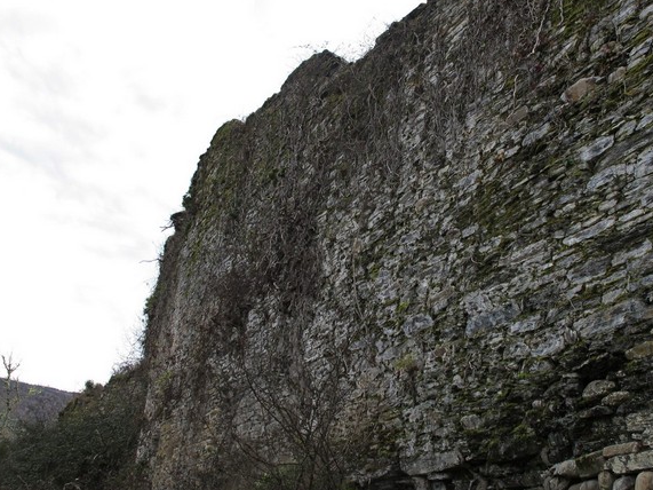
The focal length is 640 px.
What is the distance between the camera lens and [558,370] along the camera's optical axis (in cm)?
467

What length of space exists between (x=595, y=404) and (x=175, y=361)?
367 inches

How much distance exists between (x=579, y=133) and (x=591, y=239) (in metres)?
1.00

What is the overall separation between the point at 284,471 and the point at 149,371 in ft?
27.9

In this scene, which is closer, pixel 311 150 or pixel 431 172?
pixel 431 172

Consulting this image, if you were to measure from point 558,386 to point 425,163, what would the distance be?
3290 millimetres

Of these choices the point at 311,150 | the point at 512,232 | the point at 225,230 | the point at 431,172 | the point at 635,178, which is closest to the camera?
the point at 635,178

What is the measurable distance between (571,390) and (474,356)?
3.83 feet

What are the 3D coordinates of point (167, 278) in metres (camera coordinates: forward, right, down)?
(14.83, -3.61, 0.77)

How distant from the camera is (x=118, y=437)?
13464mm

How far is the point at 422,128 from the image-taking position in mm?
7469

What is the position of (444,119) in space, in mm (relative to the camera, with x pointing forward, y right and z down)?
(7092, 1321, -1403)

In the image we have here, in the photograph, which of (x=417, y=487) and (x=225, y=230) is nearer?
(x=417, y=487)

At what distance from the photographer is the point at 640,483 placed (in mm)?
3716

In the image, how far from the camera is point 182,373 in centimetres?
1171

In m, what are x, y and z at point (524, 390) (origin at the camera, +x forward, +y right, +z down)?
(4.93, 1.56, 1.15)

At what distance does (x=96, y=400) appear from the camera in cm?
1749

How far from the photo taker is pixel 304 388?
6.63 m

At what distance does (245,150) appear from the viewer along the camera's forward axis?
12.8 m

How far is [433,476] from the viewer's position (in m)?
5.60

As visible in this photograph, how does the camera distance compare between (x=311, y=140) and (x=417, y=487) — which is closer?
(x=417, y=487)

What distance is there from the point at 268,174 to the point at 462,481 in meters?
7.18

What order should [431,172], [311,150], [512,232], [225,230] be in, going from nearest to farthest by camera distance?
[512,232] < [431,172] < [311,150] < [225,230]
